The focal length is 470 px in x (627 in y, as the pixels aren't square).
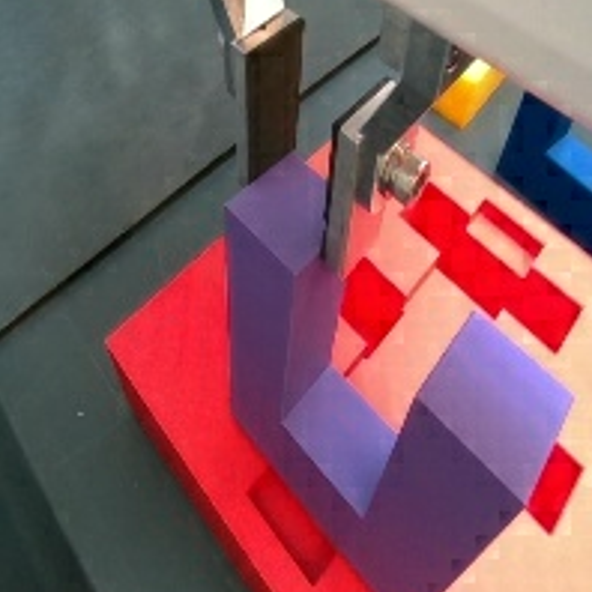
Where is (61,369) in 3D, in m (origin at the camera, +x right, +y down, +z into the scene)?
(-0.148, 0.035, 0.287)

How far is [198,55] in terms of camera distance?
35.8 centimetres

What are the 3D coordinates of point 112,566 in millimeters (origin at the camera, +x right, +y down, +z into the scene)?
(-95, 105, 236)

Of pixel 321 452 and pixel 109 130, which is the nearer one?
pixel 321 452

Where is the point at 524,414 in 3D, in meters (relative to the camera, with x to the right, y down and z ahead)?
(0.060, 0.023, 0.124)

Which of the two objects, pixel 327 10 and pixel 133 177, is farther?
pixel 327 10

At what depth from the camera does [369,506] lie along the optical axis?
0.557 ft

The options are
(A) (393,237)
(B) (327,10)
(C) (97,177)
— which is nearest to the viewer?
(A) (393,237)

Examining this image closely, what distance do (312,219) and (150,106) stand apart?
23.3 cm

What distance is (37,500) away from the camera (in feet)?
0.786

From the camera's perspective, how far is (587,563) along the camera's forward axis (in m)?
0.200

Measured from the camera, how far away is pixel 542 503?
0.778 feet

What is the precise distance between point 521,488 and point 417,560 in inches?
2.34

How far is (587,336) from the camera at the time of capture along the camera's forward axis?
0.834 feet

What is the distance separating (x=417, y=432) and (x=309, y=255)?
50 mm

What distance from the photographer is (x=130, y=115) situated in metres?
0.330

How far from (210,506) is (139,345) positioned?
7.2 cm

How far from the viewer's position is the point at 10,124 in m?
0.289

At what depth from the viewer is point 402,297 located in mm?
263

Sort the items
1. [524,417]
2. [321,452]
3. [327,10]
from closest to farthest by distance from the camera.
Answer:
1. [524,417]
2. [321,452]
3. [327,10]

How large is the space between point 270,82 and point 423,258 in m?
0.155

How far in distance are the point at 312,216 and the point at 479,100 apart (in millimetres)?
324
